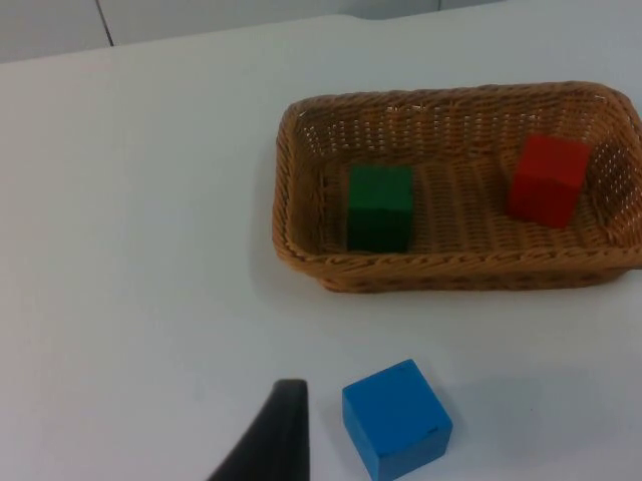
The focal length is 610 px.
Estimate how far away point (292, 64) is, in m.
0.684
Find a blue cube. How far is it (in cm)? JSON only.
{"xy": [397, 423], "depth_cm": 36.3}
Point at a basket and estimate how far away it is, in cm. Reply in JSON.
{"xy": [459, 137], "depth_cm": 55.1}
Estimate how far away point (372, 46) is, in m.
0.702
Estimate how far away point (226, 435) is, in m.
0.413
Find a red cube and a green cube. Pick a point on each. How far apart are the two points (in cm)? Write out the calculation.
Red cube: pixel (552, 167), depth ≈ 47.4 cm
Green cube: pixel (379, 197), depth ≈ 46.3 cm
Difference across the image ≈ 13.5 cm
Depth difference = 47.4 − 46.3 = 1.1 cm
Total distance = √(difference across the image² + depth difference²) = √(13.5² + 1.1²) = 13.5 cm
